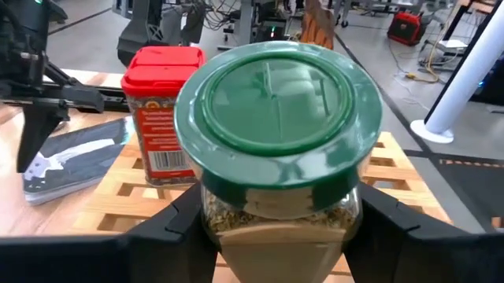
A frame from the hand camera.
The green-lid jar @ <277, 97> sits 0.067m from the camera.
